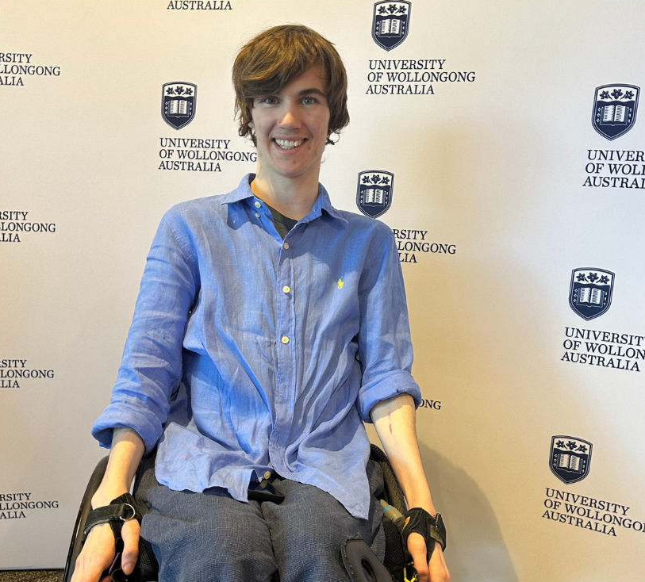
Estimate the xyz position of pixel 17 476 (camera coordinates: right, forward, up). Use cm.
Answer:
(-99, 198, -60)

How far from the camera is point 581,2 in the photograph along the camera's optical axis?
5.42 feet

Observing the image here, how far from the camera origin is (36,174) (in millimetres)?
1866

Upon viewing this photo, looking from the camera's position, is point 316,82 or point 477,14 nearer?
point 316,82

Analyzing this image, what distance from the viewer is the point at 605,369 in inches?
68.1

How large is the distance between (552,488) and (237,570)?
1.25 m

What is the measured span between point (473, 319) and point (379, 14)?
0.95m

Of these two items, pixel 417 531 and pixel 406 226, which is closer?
pixel 417 531

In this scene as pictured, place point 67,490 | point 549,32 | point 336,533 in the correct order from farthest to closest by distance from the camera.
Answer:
point 67,490 → point 549,32 → point 336,533

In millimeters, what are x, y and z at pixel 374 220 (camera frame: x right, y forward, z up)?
(122, 1428, 164)

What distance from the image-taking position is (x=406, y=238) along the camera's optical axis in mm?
1896

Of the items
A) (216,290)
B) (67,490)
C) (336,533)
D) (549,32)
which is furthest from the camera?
(67,490)

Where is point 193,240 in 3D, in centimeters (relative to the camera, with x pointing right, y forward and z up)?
(-26, 126, 10)

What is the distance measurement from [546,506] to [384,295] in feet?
3.21

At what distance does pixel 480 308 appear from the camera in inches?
73.1

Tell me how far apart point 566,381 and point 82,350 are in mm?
1491

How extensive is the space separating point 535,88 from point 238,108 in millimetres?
877

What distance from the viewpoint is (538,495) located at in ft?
6.10

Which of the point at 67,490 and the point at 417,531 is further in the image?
the point at 67,490

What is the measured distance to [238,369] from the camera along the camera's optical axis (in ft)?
4.01

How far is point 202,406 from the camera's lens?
1.24 meters

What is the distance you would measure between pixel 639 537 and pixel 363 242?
1.21m

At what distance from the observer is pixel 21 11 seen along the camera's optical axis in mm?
1805
